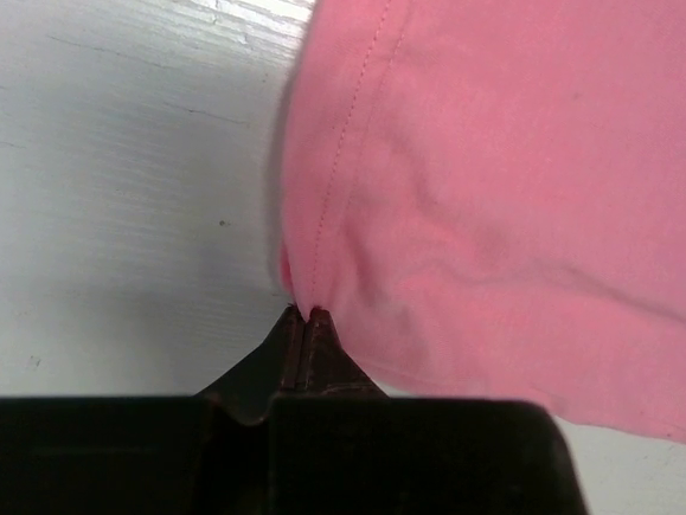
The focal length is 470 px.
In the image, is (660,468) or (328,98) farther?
(660,468)

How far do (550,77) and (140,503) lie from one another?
0.145 meters

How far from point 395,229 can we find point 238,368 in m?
0.069

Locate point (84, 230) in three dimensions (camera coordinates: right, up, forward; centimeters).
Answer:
(-7.3, 0.8, 12.9)

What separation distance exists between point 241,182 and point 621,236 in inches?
4.91

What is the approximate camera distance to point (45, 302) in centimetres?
13.4

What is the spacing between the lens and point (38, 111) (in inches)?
4.56

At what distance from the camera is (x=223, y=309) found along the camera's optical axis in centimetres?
14.5

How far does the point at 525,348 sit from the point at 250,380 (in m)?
0.118

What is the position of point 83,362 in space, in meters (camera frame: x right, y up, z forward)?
(-0.082, -0.033, 0.143)

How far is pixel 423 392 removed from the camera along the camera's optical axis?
0.553 feet

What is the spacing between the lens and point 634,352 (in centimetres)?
17.9

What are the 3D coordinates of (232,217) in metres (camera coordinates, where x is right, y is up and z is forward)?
(-0.032, 0.012, 0.135)

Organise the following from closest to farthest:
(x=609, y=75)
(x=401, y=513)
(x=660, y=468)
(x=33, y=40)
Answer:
(x=401, y=513) < (x=33, y=40) < (x=609, y=75) < (x=660, y=468)

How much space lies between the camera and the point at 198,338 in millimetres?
147

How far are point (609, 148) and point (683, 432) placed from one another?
13.5 cm

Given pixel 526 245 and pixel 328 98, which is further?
pixel 526 245

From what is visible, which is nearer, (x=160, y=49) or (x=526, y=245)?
(x=160, y=49)

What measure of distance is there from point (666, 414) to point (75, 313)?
22.7 cm

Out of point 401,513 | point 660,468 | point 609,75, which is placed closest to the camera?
point 401,513

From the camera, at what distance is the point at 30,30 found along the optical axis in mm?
109

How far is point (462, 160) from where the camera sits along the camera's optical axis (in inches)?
5.44

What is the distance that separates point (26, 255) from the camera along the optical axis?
5.04 inches
